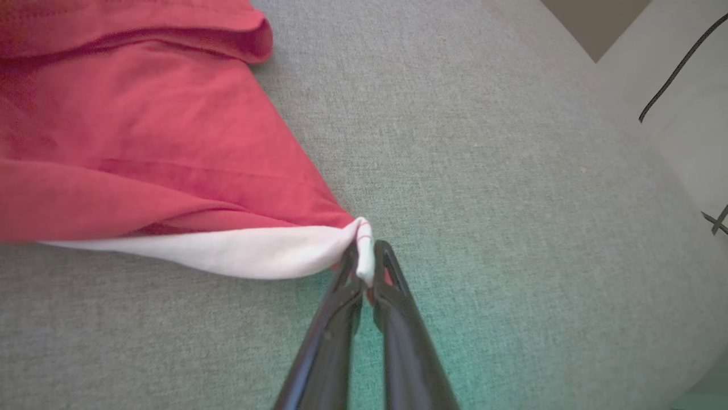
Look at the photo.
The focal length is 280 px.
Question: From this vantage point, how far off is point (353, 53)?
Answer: 7 inches.

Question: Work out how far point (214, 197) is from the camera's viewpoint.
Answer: 4 inches.

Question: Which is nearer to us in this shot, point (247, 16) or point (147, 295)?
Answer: Point (147, 295).

